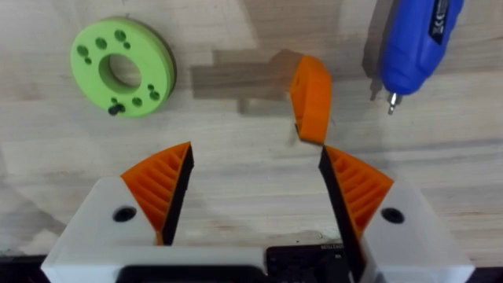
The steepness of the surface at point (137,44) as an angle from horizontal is 1 deg.
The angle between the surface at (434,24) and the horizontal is 13 deg.
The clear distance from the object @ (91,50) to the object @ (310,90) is 10.8 cm.
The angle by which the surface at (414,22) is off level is 29 deg.
